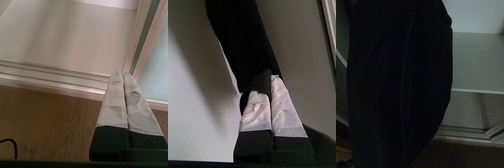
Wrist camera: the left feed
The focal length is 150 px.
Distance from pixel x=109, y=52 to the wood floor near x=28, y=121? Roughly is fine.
462 millimeters
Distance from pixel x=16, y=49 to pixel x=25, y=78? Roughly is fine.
161 millimeters
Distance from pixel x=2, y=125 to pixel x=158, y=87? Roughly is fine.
627 millimeters
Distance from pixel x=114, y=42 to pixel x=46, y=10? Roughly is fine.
409 millimeters
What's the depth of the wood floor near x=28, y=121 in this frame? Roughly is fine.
656 millimeters
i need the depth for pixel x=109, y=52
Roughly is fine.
695 millimeters
